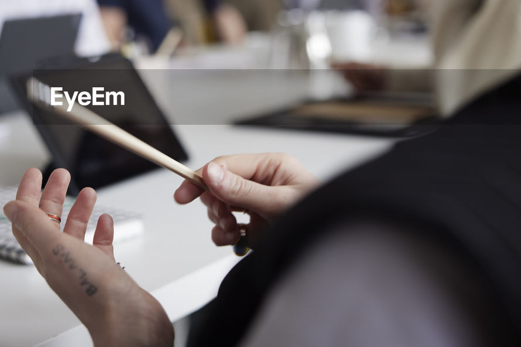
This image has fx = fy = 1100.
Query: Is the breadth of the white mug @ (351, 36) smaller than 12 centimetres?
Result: yes
